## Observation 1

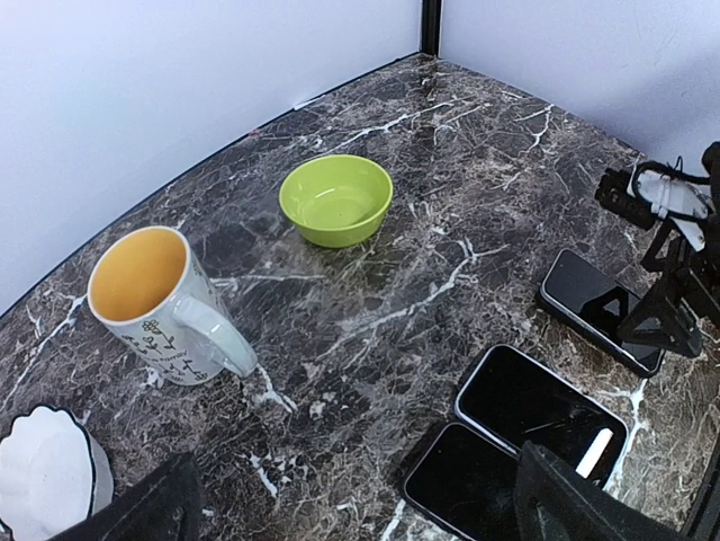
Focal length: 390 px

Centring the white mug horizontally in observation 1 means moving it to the right.
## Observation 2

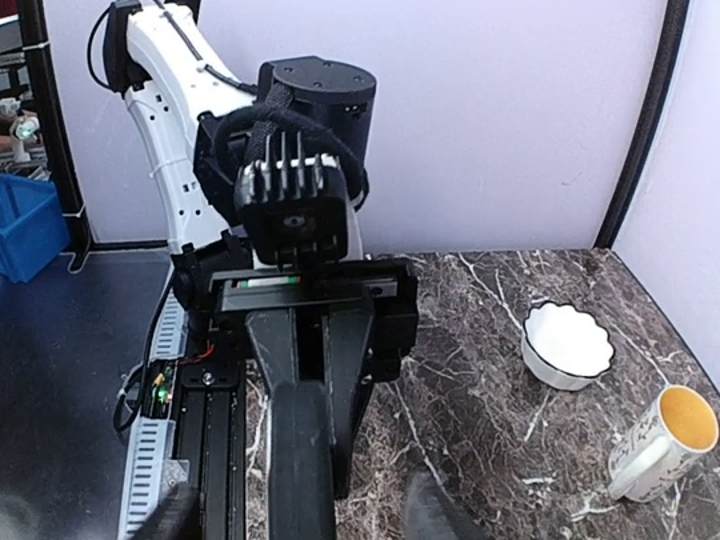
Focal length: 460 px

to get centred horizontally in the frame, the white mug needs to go left.
